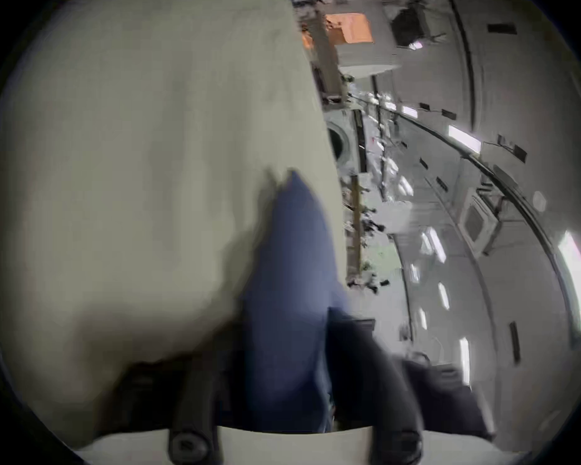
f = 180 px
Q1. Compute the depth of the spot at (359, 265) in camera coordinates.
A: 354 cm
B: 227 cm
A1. B

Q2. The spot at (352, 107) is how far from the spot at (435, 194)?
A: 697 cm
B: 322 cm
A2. A

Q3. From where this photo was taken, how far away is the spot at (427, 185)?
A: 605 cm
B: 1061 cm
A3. A

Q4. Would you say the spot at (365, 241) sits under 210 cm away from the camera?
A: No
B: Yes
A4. A

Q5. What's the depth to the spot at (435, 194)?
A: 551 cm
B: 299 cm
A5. A

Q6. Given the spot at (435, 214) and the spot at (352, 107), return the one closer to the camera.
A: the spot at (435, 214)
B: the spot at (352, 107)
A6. B

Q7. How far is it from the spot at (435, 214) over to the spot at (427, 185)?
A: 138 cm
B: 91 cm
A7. A

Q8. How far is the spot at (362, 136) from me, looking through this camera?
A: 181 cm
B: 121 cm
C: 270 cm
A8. B

